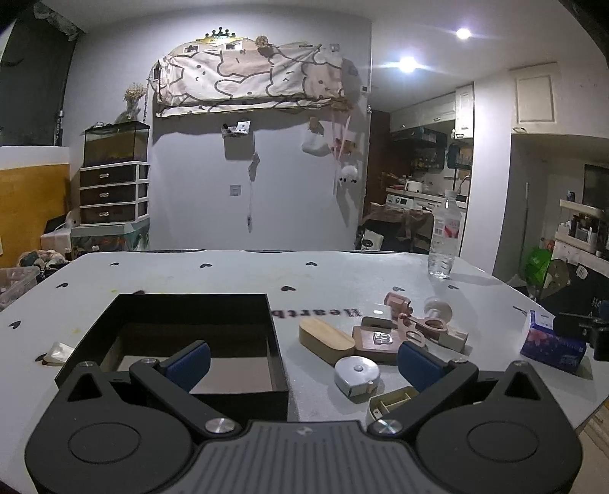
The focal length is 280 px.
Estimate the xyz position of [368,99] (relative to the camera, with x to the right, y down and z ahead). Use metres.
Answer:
(0.347, -0.964, 1.287)

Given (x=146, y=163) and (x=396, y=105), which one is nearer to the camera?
(x=146, y=163)

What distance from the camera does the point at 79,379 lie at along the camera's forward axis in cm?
6.8

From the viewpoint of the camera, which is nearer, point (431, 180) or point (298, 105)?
point (298, 105)

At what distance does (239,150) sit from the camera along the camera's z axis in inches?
50.61

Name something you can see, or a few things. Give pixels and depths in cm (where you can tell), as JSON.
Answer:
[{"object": "tape measure", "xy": [357, 375], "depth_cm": 28.9}, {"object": "black box", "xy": [278, 342]}]

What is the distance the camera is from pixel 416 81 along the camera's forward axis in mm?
1968

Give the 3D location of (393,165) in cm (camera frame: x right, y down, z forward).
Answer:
(117.3, -147.6, 341.3)

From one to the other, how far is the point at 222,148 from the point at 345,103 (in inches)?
25.74

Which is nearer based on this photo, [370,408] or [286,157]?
[370,408]

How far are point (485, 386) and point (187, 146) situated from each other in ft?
4.91

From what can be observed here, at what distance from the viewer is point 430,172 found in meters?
3.11

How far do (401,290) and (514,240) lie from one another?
166.2 centimetres

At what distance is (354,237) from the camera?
1527 millimetres

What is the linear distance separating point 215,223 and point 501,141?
6.402ft

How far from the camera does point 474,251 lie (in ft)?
6.23

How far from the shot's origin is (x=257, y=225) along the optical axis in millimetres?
1430

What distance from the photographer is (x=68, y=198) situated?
3.749ft
